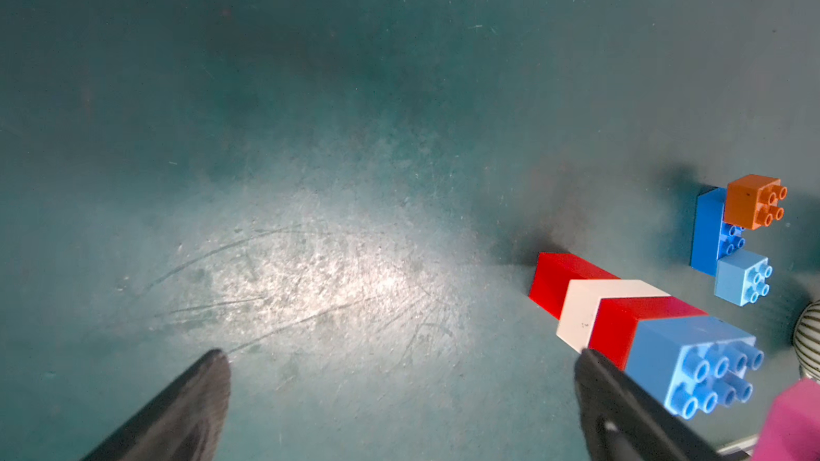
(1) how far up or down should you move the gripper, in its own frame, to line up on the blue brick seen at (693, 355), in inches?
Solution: Move 1.5 inches down.
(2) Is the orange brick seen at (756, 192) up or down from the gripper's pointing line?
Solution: Go down.
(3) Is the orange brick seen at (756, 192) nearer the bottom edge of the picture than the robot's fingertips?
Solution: No.
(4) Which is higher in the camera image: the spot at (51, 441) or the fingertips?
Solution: The fingertips are higher in the camera image.
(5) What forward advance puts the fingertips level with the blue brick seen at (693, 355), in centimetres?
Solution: Around 3.7 centimetres forward.
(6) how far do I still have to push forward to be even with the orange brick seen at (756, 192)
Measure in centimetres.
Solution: I'd say 16.2 centimetres.
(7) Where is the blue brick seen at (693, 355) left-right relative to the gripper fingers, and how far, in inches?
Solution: 4.8 inches to the right, more or less.
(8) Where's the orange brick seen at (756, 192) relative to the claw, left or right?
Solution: Pretty sure it's right.
